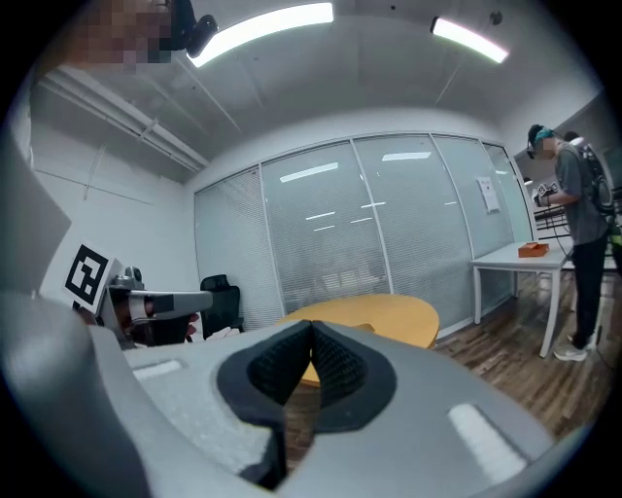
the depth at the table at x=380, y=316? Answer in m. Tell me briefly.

Depth: 0.75 m.

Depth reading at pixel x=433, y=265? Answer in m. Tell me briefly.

Somewhere near 1.24 m.

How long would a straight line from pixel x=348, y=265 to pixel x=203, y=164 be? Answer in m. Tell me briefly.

That's roughly 2.42 m.

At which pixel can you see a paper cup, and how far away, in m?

I can't find the paper cup in this picture.

